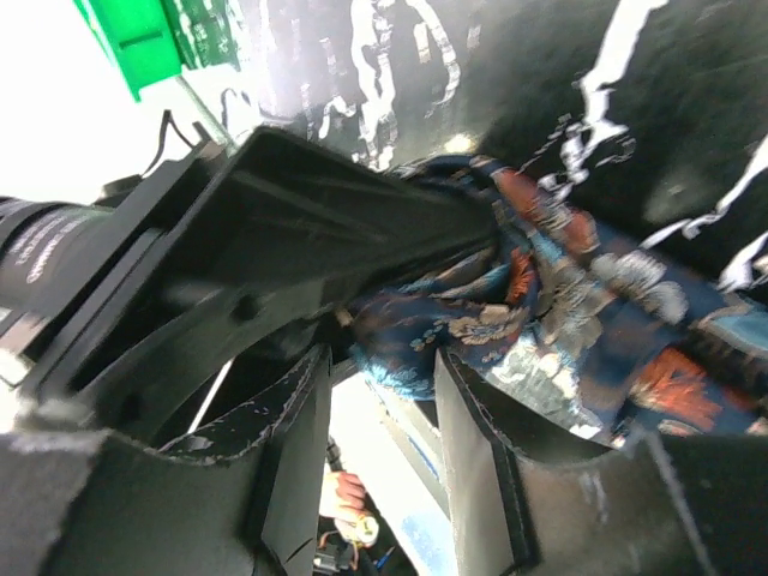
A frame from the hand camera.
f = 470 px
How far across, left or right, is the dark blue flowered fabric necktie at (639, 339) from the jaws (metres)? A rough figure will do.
That's 0.06 metres right.
